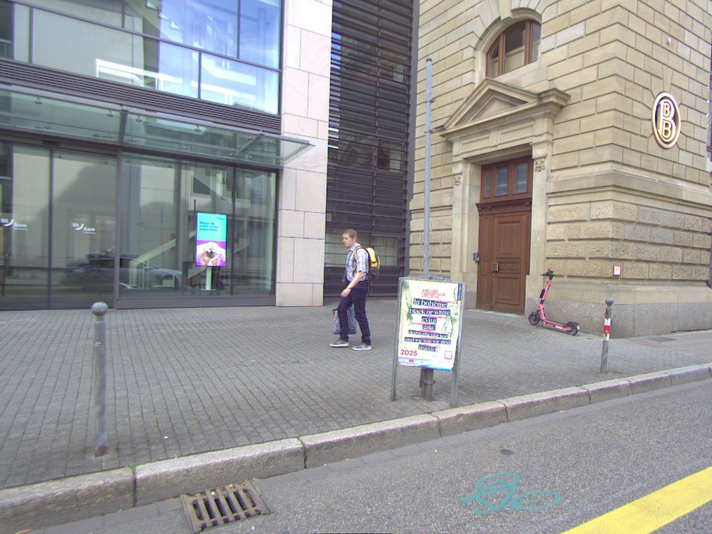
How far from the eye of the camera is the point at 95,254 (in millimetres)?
9402

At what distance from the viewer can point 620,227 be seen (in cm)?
926

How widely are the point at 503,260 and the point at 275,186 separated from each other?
6282mm

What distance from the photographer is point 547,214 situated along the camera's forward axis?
1005cm

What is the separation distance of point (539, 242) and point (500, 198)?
76.5 inches

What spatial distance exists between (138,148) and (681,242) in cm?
1289

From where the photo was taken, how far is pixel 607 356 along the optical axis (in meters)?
6.91

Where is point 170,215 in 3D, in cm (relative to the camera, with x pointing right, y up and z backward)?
(-1205, 321, -2858)

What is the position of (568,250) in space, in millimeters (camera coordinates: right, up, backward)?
(4674, 348, -9600)

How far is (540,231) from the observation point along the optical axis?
33.4 feet

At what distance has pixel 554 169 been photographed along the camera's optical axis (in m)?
10.0

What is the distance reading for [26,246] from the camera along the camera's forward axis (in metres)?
23.1

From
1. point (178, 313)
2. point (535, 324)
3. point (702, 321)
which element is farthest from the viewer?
point (702, 321)

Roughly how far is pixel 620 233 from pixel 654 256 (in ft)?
5.04

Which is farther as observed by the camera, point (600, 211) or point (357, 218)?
point (357, 218)

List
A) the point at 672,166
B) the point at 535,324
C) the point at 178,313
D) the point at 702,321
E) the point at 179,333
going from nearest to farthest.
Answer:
the point at 179,333
the point at 178,313
the point at 535,324
the point at 672,166
the point at 702,321

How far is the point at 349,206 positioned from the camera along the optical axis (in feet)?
43.3

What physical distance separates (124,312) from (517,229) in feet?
30.6

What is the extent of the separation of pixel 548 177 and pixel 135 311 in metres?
9.33

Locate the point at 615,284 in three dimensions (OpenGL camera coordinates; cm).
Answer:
(539, -34, -906)

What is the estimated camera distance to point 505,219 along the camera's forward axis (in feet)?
38.2

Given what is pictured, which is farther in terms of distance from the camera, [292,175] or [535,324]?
[292,175]

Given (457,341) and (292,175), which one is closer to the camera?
(457,341)
